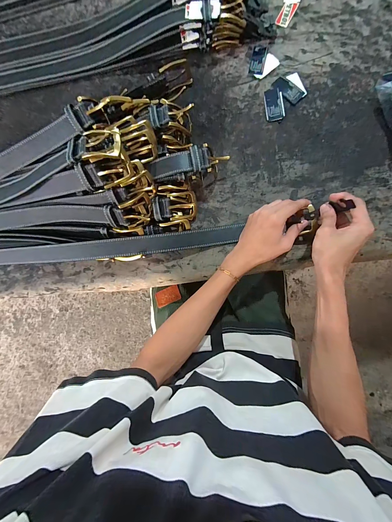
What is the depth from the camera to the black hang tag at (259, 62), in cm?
43.9
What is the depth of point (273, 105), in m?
0.426
